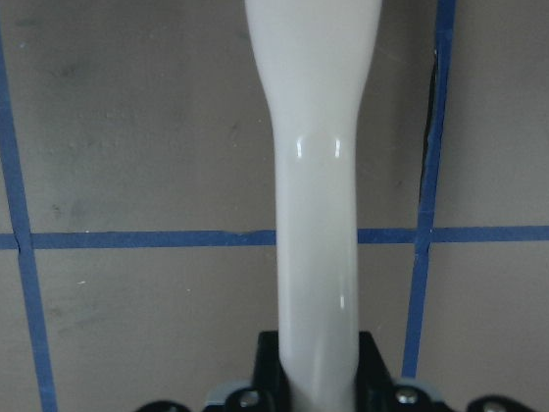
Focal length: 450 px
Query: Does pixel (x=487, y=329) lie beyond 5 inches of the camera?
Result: yes
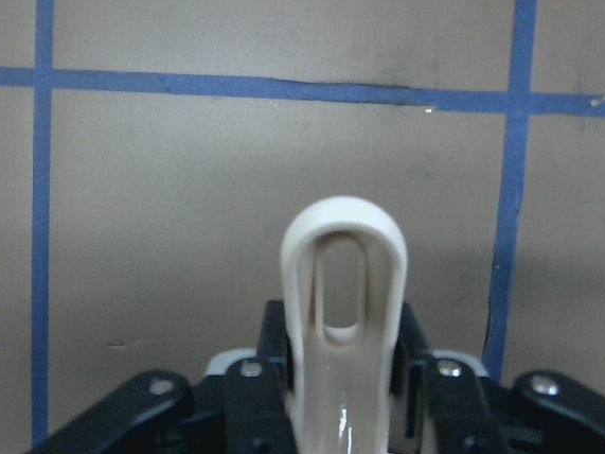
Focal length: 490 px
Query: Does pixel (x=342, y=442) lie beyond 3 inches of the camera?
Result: yes
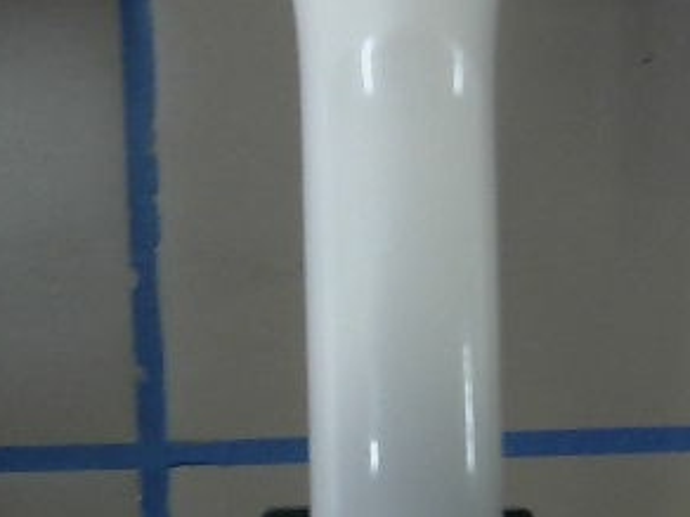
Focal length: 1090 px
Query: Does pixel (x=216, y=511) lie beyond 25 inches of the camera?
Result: no
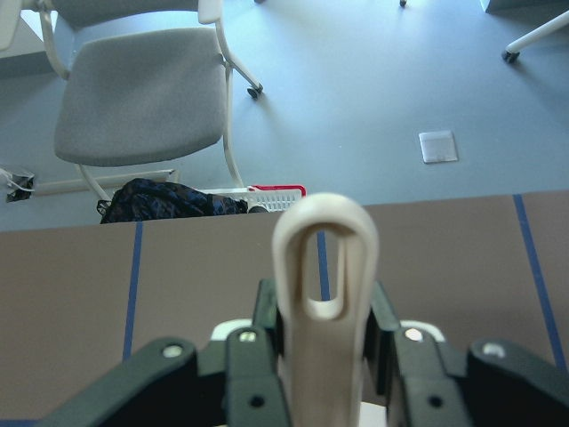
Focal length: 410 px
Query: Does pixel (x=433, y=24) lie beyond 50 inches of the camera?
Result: yes
